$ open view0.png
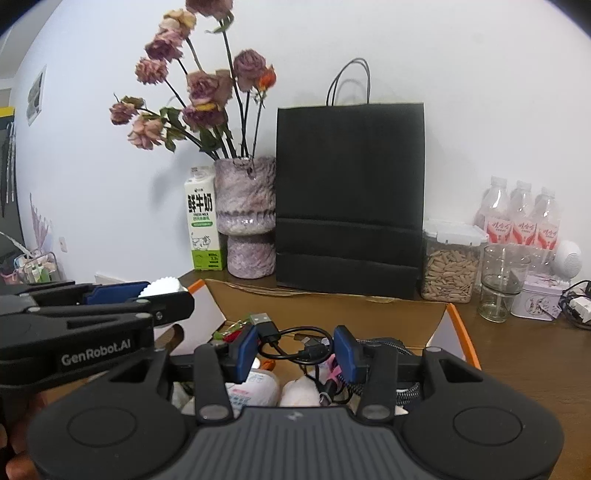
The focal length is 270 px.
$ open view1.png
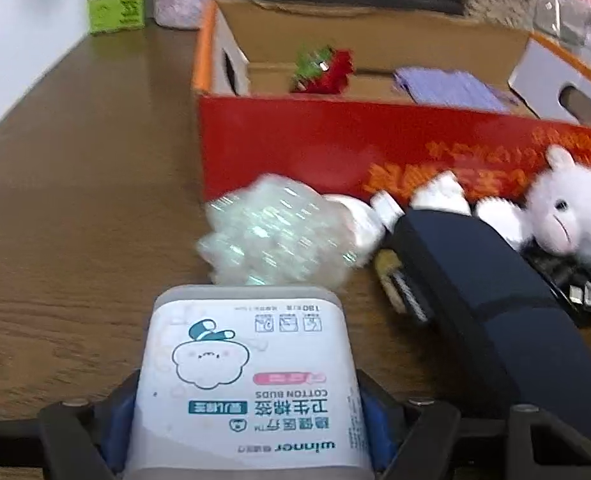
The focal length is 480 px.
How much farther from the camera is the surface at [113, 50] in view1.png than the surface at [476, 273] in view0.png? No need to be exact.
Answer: 10 cm
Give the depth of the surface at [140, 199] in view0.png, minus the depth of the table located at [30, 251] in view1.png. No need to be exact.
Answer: 52 cm
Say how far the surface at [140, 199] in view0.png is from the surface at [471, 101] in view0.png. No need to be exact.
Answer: 92 cm
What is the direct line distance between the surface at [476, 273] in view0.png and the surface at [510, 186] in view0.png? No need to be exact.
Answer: 21 cm
